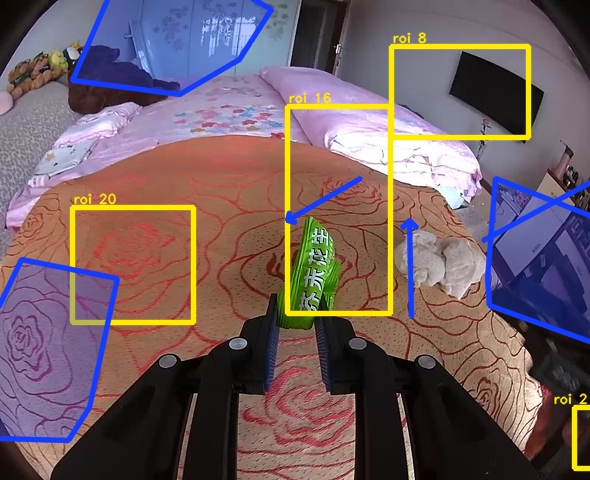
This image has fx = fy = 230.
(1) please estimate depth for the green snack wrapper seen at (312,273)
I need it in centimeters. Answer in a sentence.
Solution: The estimated depth of the green snack wrapper seen at (312,273) from the camera is 10.6 cm.
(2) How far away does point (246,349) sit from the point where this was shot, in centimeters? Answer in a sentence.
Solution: Point (246,349) sits 7.0 cm from the camera.
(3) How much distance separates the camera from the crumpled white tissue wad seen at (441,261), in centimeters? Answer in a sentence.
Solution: The crumpled white tissue wad seen at (441,261) has a depth from the camera of 15.0 cm.
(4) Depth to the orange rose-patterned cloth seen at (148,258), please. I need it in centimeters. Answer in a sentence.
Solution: Seen from the camera, the orange rose-patterned cloth seen at (148,258) lies at a depth of 14.3 cm.
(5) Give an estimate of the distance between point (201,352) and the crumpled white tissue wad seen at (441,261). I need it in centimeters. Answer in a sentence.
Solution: A straight line from point (201,352) to the crumpled white tissue wad seen at (441,261) would be 17.8 cm long.
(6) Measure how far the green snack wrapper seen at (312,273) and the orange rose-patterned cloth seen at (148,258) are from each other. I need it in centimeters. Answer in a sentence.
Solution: The straight-line distance between the green snack wrapper seen at (312,273) and the orange rose-patterned cloth seen at (148,258) is 12.3 cm.
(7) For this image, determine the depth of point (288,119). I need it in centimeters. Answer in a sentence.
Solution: Relative to the camera, point (288,119) sits at a depth of 74.7 cm.
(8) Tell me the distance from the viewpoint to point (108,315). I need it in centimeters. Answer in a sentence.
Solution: The distance between the camera and point (108,315) comes out to 10.8 cm.
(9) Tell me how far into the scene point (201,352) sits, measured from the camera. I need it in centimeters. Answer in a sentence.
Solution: Point (201,352) sits 11.2 cm from the camera.
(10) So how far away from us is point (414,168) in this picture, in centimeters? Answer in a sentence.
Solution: From where the picture was taken, point (414,168) is about 62.0 cm away.
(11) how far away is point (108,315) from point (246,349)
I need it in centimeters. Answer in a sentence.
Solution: Point (246,349) and point (108,315) are 11.4 cm apart.
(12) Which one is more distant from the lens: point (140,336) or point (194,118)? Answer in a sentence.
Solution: Between point (194,118) and point (140,336), the one that lies farther from the camera is point (194,118).
